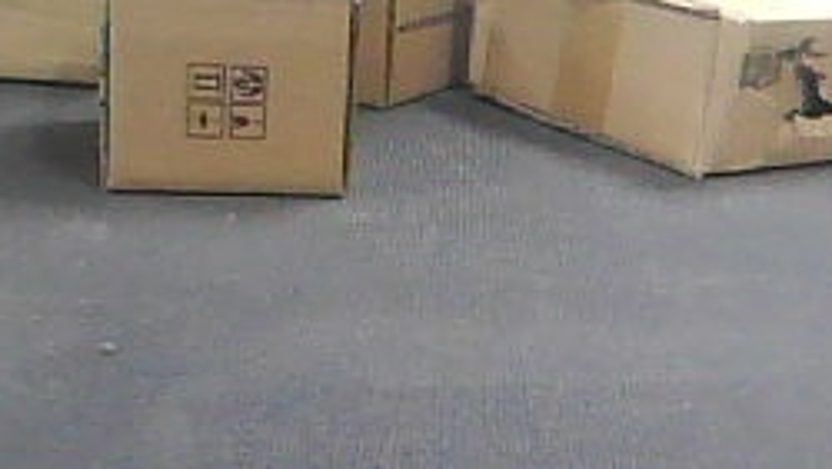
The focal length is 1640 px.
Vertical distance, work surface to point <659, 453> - 0.0 centimetres
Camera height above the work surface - 21.2 centimetres
